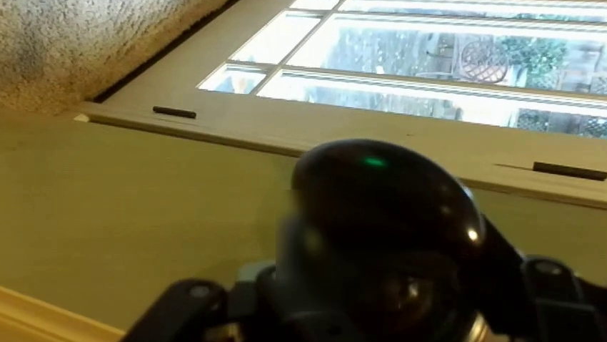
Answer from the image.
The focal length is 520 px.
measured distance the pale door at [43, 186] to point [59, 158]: 0.7 inches.
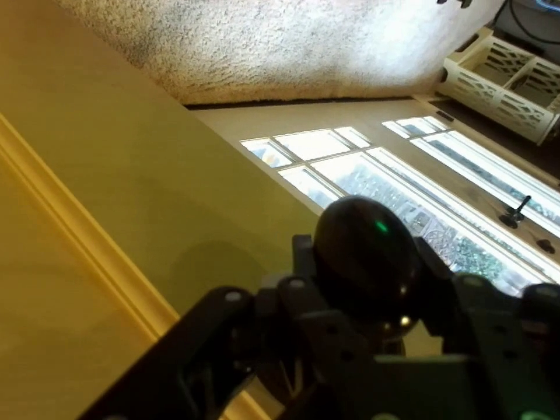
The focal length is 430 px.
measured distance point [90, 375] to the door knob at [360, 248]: 4.5 inches.
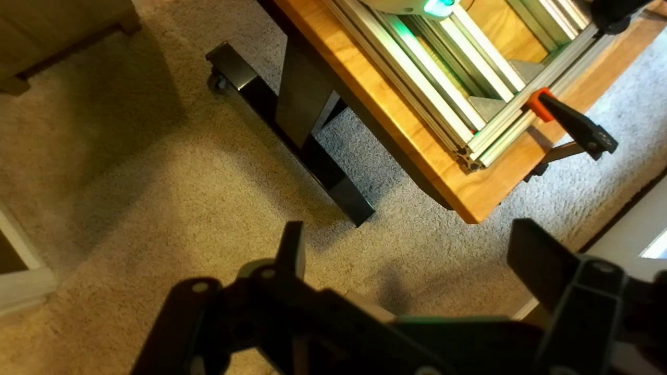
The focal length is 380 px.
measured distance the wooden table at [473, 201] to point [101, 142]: 39.7 inches.
